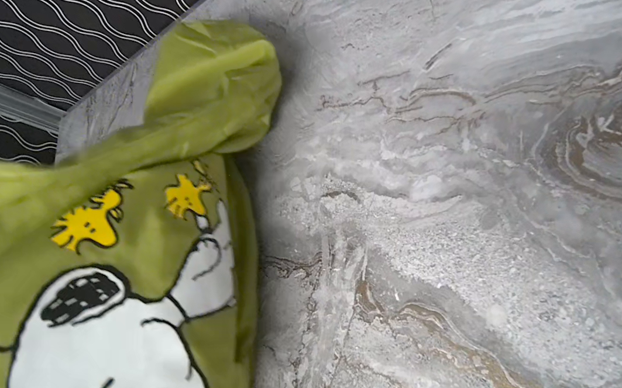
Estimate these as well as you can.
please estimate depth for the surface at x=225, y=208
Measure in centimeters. 29.5
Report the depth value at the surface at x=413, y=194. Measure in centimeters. 28.0
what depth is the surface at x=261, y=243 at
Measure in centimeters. 36.3
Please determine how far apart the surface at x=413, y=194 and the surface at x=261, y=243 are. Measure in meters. 0.151
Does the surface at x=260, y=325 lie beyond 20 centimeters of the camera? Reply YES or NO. YES
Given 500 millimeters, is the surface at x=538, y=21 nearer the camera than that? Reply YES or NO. YES
